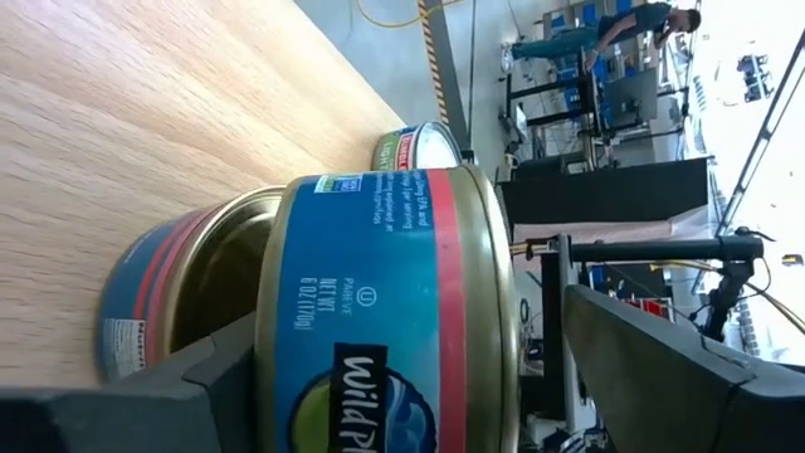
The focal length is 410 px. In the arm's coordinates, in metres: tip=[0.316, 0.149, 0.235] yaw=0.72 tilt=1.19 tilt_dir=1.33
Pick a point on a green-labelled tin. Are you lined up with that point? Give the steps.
Green-labelled tin: pixel (420, 146)
Spot straight below the gripper: (209, 305)
Error right in the image: about 0.113 m
Error up in the image: about 0.099 m
Image right, in the arm's axes = (cos(yaw), sin(yaw)) = (cos(0.72), sin(0.72)) = (0.752, 0.659)
Image up, in the arm's axes = (-sin(yaw), cos(yaw)) = (-0.659, 0.752)
Move = error right * image right + error up * image up = 0.113 * (0.752, 0.659) + 0.099 * (-0.659, 0.752) = (0.020, 0.149) m
Target = tip + move = (0.316, 0.149) + (0.020, 0.149) = (0.336, 0.298) m
Length of the move = sqrt(0.020^2 + 0.149^2) = 0.150 m
Lined up (within 0.02 m)? 0.150 >= 0.02, so no
